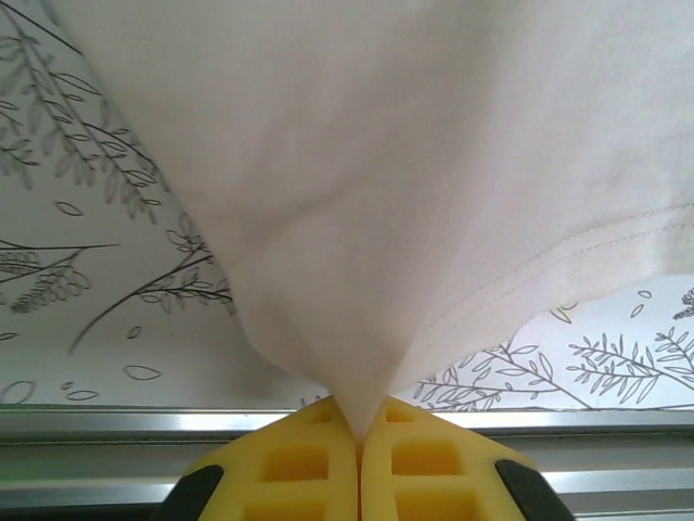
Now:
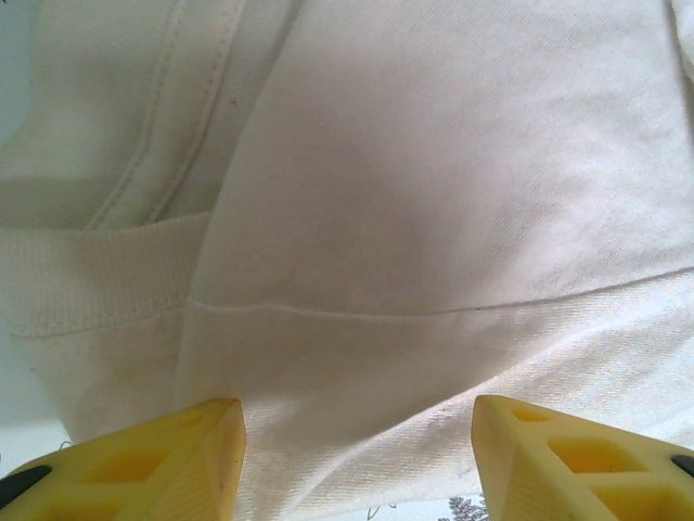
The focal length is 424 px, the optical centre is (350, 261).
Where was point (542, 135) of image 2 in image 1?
out of view
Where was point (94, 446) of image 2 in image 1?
on the gripper
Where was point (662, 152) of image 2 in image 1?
out of view
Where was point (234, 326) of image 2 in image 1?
out of view
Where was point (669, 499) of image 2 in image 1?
on the gripper
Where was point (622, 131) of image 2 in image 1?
out of view
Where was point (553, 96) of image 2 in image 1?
out of view
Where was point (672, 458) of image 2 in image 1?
on the gripper
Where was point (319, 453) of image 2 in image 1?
out of view
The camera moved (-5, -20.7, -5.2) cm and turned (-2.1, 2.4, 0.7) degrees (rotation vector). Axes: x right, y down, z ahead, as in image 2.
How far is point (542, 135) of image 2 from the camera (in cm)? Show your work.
In image 1: out of view, so can't triangulate
Depth ~ 10.3 cm
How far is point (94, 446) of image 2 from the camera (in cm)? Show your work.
In image 1: it moves with the camera, so can't triangulate
Depth ~ 6.9 cm
